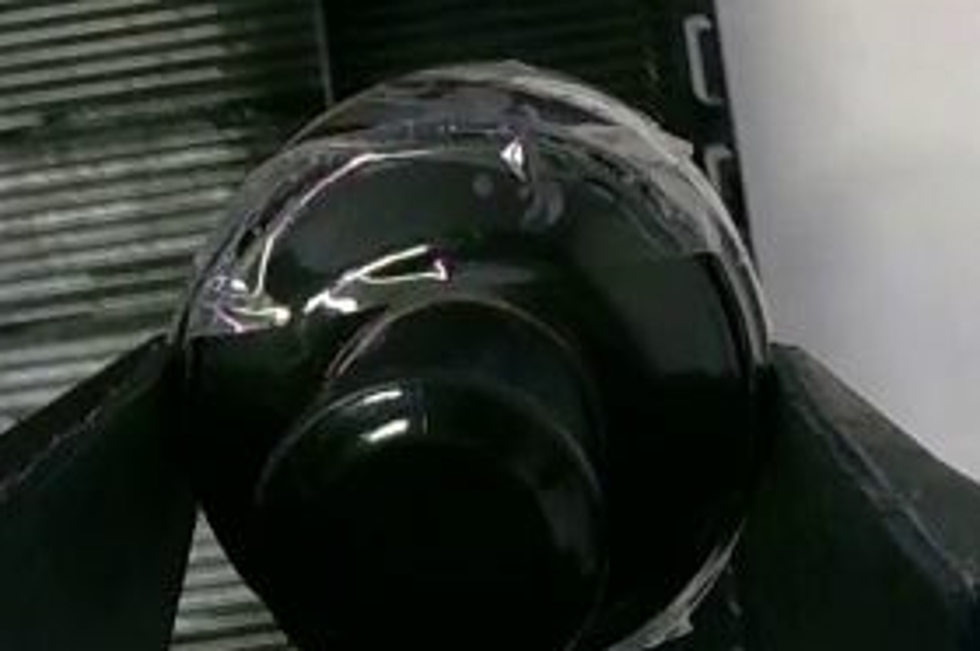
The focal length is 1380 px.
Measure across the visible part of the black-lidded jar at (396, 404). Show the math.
Real span ≈ 5.6 cm
Edge pixels: (199, 468), (758, 288)
Span in the image = √((758 - 199)² + (468 - 288)²) = 587 px
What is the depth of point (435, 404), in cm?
10.0
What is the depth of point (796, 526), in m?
0.122
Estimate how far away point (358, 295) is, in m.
0.122
